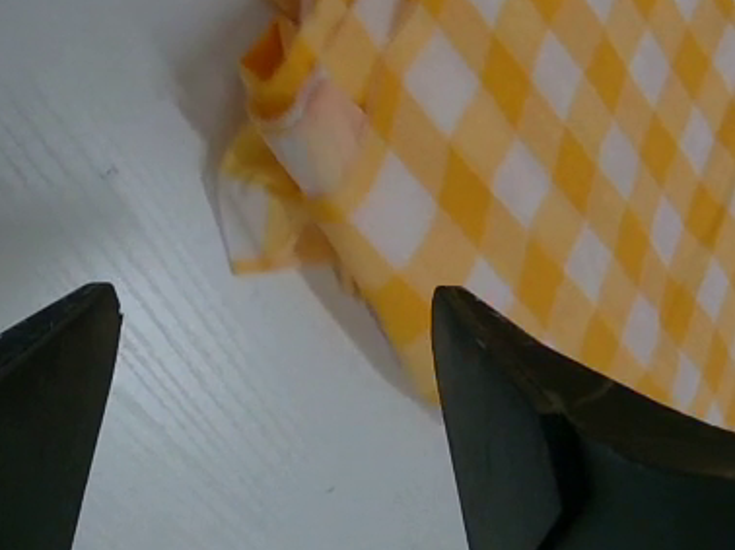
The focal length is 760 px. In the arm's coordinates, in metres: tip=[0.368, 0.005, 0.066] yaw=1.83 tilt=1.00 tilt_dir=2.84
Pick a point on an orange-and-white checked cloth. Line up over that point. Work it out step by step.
Orange-and-white checked cloth: pixel (533, 94)
Where the gripper would land: (138, 250)
Gap right in the image: about 0.146 m
Gap up in the image: about 0.042 m
Image right, in the arm's axes = (cos(yaw), sin(yaw)) = (cos(1.83), sin(1.83)) = (-0.256, 0.967)
Image up, in the arm's axes = (-sin(yaw), cos(yaw)) = (-0.967, -0.256)
Move = gap right * image right + gap up * image up = 0.146 * (-0.256, 0.967) + 0.042 * (-0.967, -0.256) = (-0.078, 0.130) m
New position = tip + move = (0.368, 0.005) + (-0.078, 0.130) = (0.290, 0.135) m
Distance to move = sqrt((-0.078)^2 + 0.130^2) = 0.152 m
Lined up already (within 0.02 m)? 0.152 >= 0.02, so no
